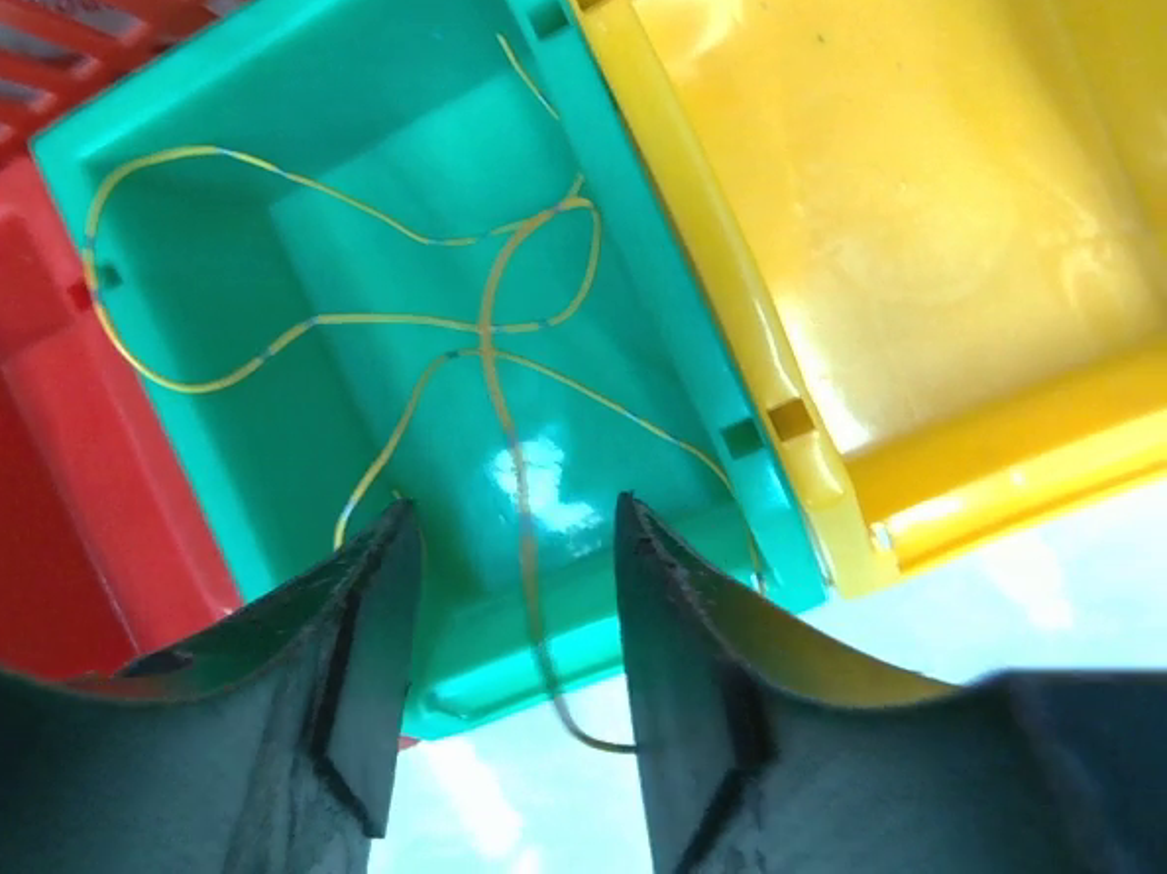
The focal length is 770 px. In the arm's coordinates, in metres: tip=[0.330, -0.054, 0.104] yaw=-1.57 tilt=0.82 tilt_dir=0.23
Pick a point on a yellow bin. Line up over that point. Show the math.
Yellow bin: at (898, 128)
Spot straight below the gripper: (590, 454)
Offset right in the picture ≈ 0.083 m
Offset up in the picture ≈ 0.093 m
Picture right, in the arm's axes = (cos(yaw), sin(yaw)) = (cos(-1.57), sin(-1.57)) = (0.001, -1.000)
Picture up, in the arm's axes = (-sin(yaw), cos(yaw)) = (1.000, 0.001)
Move = offset right × picture right + offset up × picture up = 0.083 × (0.001, -1.000) + 0.093 × (1.000, 0.001) = (0.093, -0.083) m
Target = tip + move = (0.330, -0.054) + (0.093, -0.083) = (0.423, -0.137) m
Length of the move = √(0.093² + (-0.083)²) = 0.125 m
Lined up already (within 0.02 m)? 0.125 ≥ 0.02, so no
